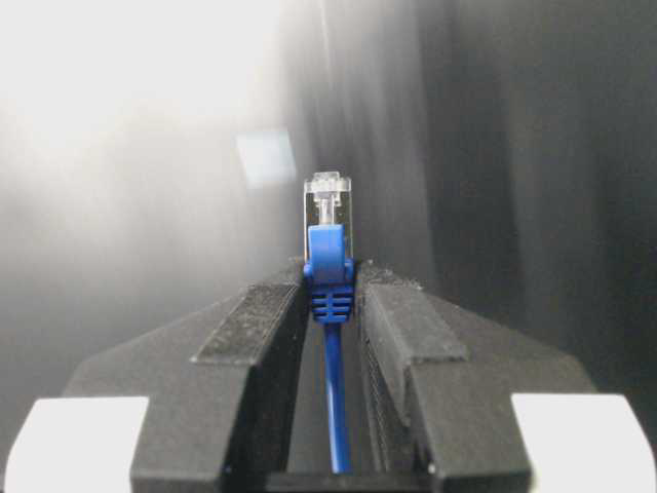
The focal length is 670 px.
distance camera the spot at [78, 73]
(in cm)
About 26.3 cm

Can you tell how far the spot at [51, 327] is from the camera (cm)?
About 23.4 cm

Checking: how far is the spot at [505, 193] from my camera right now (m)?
About 0.229 m

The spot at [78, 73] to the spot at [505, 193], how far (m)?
About 0.170 m

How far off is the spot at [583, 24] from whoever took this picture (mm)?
About 243 mm

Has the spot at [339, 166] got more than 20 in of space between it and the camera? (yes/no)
No

